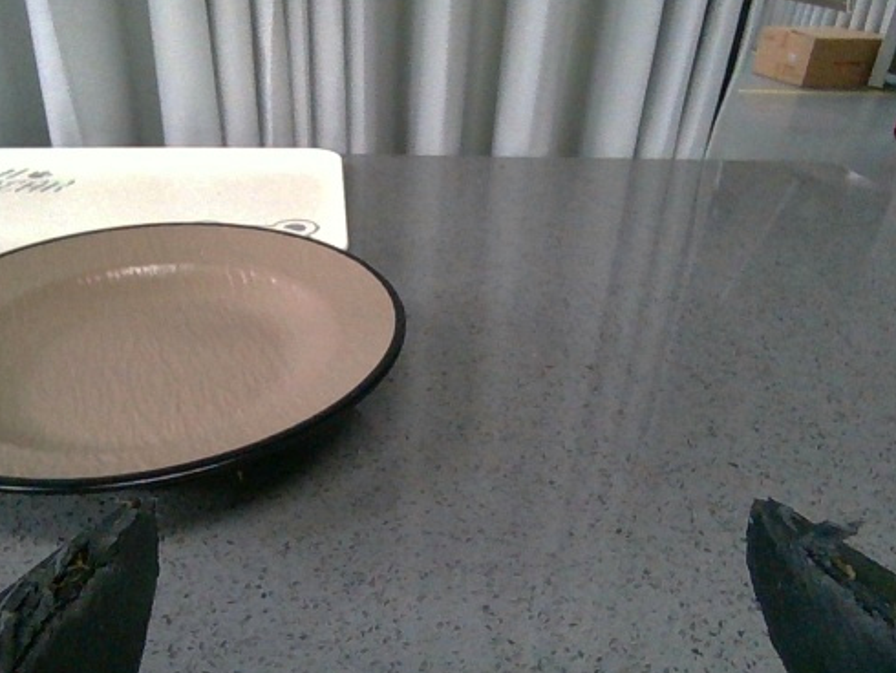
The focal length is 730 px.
[INFO] left/right shift for the plate at pixel <138, 355>: 0.12 m left
[INFO] tool tip to the plate at pixel <138, 355> along axis: 0.22 m
